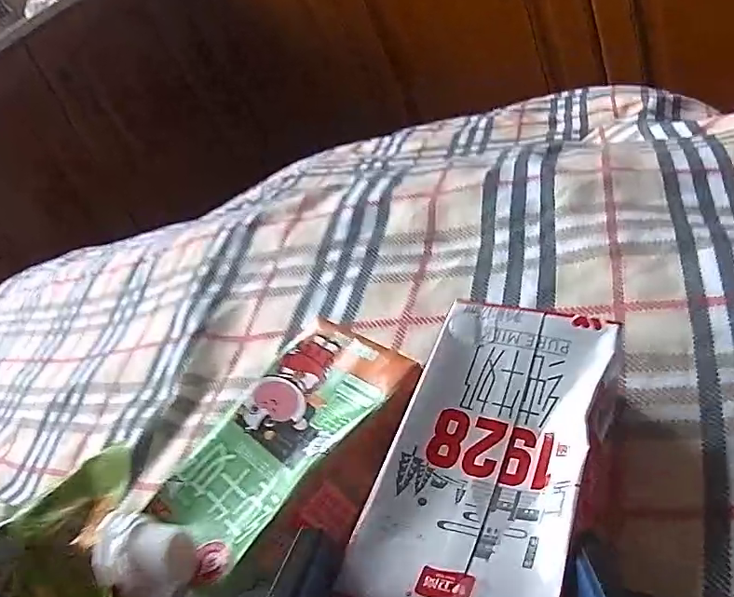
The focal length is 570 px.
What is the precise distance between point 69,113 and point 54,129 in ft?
0.15

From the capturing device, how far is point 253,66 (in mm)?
1150

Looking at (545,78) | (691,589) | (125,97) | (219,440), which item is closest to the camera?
(691,589)

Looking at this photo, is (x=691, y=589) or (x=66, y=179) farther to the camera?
(x=66, y=179)

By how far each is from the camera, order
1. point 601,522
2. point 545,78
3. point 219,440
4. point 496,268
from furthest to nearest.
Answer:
point 545,78
point 496,268
point 219,440
point 601,522

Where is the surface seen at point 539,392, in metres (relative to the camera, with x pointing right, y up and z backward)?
(0.040, -0.021, -0.128)

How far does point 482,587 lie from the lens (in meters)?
0.10

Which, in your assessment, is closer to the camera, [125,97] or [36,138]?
[36,138]

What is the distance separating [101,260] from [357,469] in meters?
0.34

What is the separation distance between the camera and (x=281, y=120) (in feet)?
4.00

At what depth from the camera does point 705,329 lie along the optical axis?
153 mm

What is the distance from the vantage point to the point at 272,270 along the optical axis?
27.5 centimetres

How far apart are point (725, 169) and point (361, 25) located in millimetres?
856

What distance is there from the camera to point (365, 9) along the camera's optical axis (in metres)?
0.90

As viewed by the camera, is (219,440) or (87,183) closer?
(219,440)

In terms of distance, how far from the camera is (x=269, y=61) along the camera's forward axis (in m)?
1.11

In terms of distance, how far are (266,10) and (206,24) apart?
7.90 inches

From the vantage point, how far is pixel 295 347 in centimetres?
16.8

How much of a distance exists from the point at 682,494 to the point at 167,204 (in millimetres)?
1260

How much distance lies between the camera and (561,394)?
0.13 meters

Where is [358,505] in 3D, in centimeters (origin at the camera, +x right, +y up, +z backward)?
(-0.3, -5.0, -13.5)

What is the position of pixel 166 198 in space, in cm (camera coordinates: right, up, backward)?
(-45.0, 23.2, -123.0)

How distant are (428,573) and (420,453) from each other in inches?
1.14
